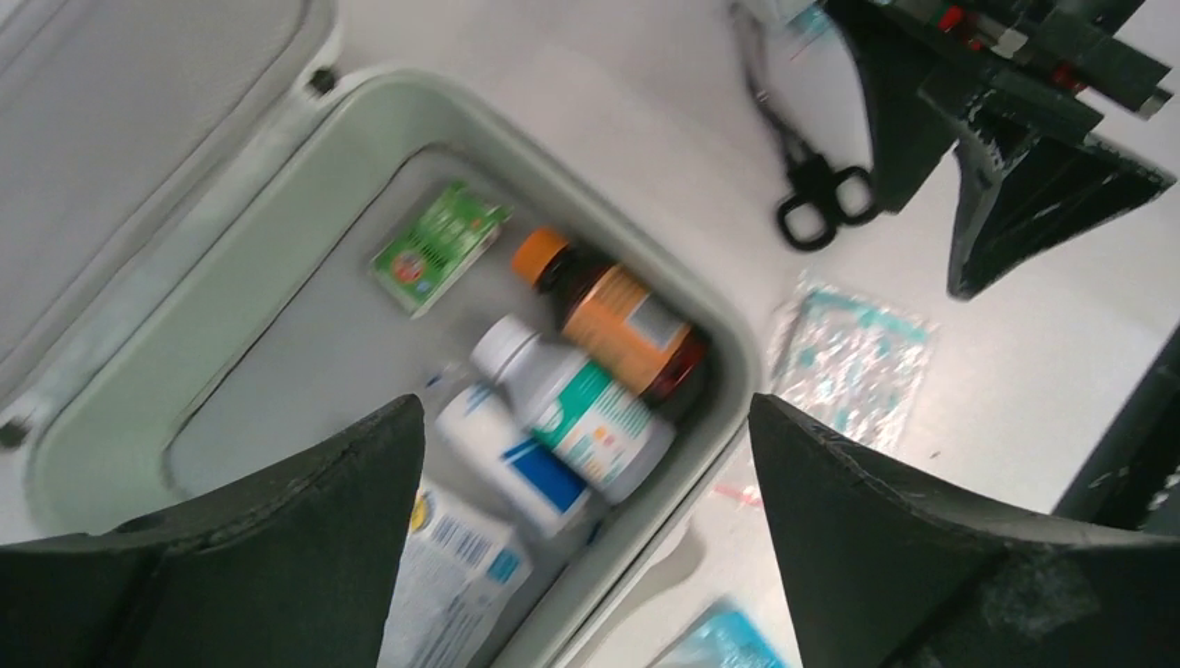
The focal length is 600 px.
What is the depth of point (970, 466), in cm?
32.4
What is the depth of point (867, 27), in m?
0.236
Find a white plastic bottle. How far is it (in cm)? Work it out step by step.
Position in the image: (579, 411)
Edges: (487, 331), (650, 472)
Apparent size = √((650 − 487)² + (472 − 331)²) = 216 px
Real size ≈ 10.0 cm
Depth = focal length × real size / apparent size = 600 × 10.0 / 216 = 27.8 cm
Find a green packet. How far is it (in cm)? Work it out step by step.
Position in the image: (432, 251)
Edges: (391, 292), (482, 201)
Apparent size = √((482 − 391)² + (292 − 201)²) = 129 px
Real size ≈ 6.5 cm
Depth = focal length × real size / apparent size = 600 × 6.5 / 129 = 30.2 cm
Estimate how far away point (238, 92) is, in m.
0.240
